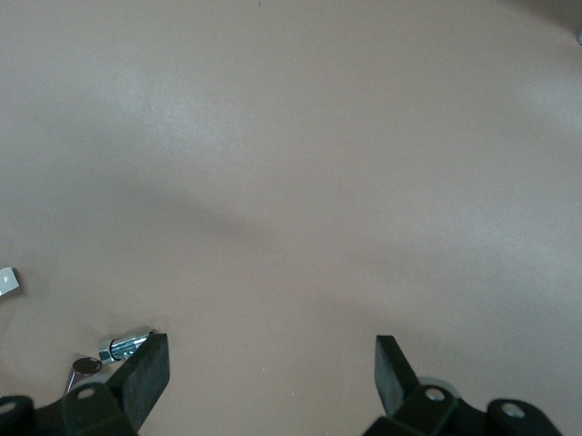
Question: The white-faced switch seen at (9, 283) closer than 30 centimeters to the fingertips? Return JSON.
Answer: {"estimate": false}

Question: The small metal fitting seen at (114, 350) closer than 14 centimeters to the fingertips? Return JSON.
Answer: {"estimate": false}

